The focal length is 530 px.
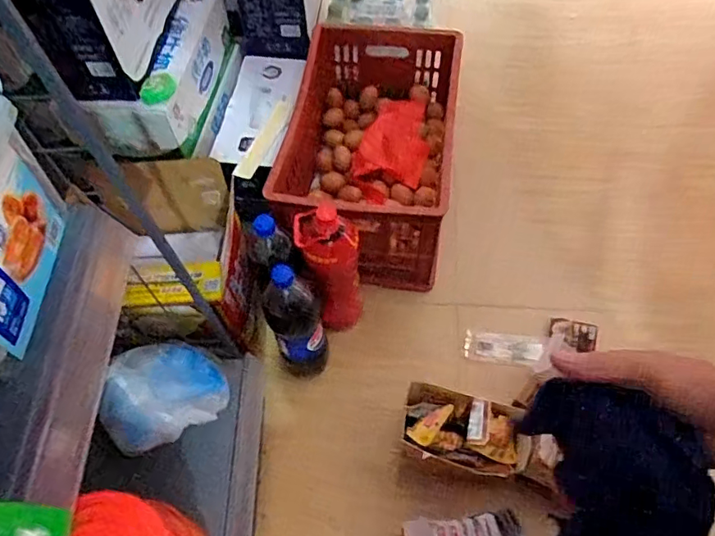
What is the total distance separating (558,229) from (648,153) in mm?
274

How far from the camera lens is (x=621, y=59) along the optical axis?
122.1 cm

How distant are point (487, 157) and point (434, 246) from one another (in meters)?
0.33

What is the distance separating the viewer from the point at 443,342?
0.99 metres

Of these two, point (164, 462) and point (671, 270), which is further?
point (671, 270)

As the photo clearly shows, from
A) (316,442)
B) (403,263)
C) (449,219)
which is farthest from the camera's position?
(449,219)

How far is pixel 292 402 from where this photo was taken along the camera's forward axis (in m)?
0.92

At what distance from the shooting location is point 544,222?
1.14 metres

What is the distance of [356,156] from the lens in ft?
3.73

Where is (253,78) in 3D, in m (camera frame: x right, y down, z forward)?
(-0.201, -0.367, 1.039)

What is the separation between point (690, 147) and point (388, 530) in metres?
1.03

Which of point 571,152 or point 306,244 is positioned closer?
point 306,244

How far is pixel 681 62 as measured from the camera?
47.41 inches

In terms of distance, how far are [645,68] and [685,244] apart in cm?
42.4

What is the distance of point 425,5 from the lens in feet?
3.60

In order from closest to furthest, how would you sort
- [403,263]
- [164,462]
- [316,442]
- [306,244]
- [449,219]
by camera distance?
[164,462]
[306,244]
[316,442]
[403,263]
[449,219]

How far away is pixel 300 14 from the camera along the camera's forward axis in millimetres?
993

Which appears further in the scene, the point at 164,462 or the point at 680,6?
the point at 680,6

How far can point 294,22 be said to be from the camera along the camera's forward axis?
1.00 m

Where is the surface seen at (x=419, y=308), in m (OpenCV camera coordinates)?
(0.122, 0.082, 1.038)

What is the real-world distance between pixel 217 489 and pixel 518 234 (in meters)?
0.77

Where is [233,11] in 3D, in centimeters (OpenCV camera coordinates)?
(-23.9, -49.3, 103.6)

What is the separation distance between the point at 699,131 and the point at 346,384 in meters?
0.96
